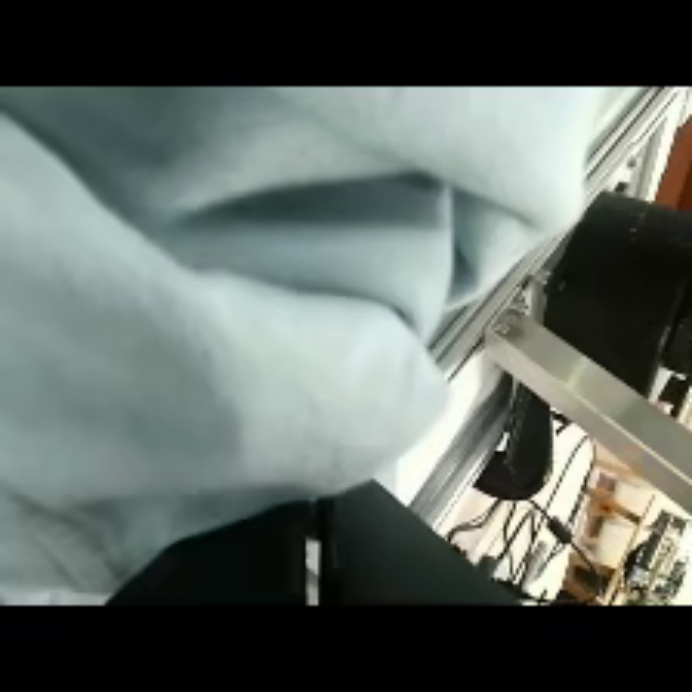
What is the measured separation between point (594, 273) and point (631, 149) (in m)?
0.125

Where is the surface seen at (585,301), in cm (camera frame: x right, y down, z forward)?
(16.0, -3.5, 45.2)

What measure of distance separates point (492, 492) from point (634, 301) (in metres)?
0.208

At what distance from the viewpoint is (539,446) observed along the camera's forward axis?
560 millimetres

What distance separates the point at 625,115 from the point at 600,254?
0.113m

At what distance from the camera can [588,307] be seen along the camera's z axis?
452 mm

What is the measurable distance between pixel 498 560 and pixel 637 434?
1.130ft

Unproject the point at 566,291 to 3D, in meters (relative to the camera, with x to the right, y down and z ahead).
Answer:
(0.152, -0.041, 0.461)

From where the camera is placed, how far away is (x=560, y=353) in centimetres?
43.9

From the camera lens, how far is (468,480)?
525 millimetres

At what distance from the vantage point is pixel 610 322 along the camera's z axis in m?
0.445

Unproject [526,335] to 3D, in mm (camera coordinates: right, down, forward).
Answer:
(123, -14, 447)

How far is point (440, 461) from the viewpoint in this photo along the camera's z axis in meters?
0.460

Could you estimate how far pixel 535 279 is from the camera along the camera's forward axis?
1.501 feet

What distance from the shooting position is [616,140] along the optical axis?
492 mm

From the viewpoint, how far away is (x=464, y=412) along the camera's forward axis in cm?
46.4

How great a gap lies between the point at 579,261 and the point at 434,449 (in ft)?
0.482
